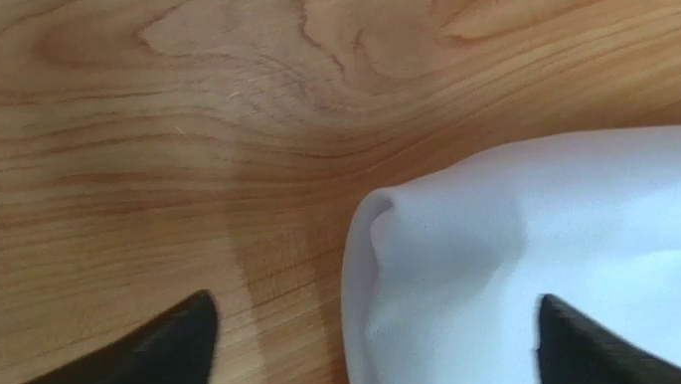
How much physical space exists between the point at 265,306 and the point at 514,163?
0.08 m

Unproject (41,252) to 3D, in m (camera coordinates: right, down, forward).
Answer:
(-0.069, 0.014, 0.152)

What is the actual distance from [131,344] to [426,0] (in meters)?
0.12

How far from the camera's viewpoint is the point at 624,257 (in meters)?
0.20

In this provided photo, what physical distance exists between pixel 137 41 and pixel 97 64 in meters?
0.01

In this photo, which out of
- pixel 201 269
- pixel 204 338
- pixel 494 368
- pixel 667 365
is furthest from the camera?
pixel 494 368

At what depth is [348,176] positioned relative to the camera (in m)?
0.18

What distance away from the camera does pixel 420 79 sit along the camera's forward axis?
0.614ft

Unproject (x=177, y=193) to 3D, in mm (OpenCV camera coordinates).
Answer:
(-40, 1, 163)

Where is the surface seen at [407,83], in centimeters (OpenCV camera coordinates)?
(1.9, -3.1, 18.5)

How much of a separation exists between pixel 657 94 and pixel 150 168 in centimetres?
18.0

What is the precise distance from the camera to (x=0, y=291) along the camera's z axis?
15.0cm

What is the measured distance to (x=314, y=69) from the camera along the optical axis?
17.2cm

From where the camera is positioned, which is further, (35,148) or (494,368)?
(494,368)

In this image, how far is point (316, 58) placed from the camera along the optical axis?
0.17m

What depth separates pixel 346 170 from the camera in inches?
7.20

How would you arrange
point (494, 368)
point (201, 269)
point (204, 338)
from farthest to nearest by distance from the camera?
point (494, 368), point (201, 269), point (204, 338)

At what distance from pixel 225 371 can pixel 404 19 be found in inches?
4.32

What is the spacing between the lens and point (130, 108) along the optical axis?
0.15m

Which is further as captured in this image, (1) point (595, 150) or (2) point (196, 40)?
(1) point (595, 150)

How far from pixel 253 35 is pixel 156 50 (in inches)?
0.93

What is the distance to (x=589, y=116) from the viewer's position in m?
0.22

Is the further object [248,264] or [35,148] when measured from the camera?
[248,264]
